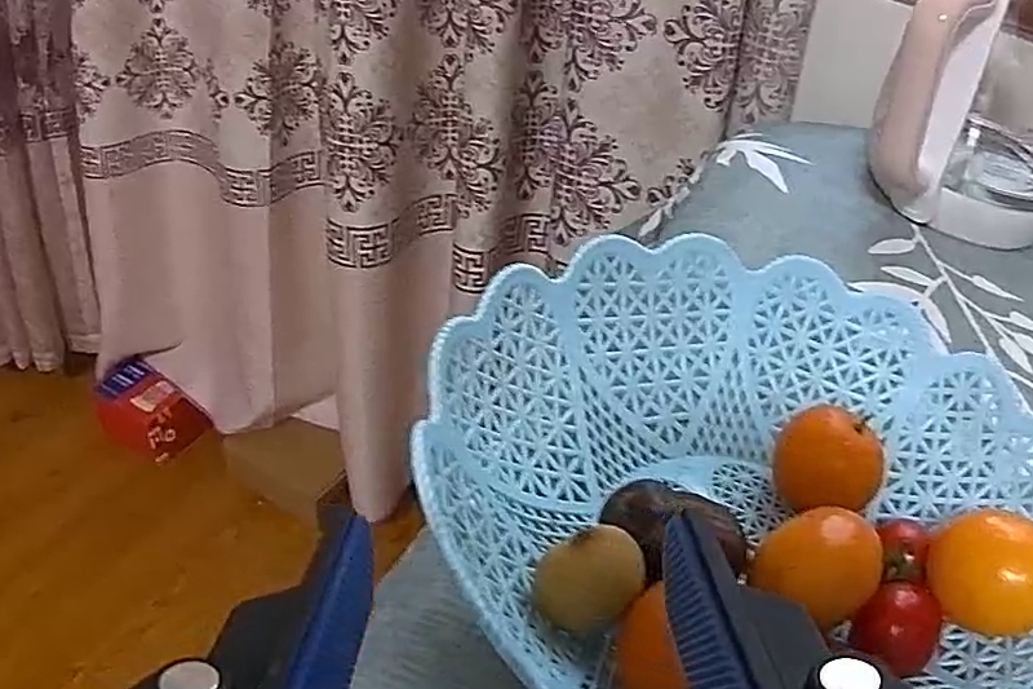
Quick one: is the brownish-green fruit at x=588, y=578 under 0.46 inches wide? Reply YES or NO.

NO.

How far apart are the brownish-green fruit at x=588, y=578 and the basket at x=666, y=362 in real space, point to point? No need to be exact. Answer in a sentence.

It comes to 5 inches.

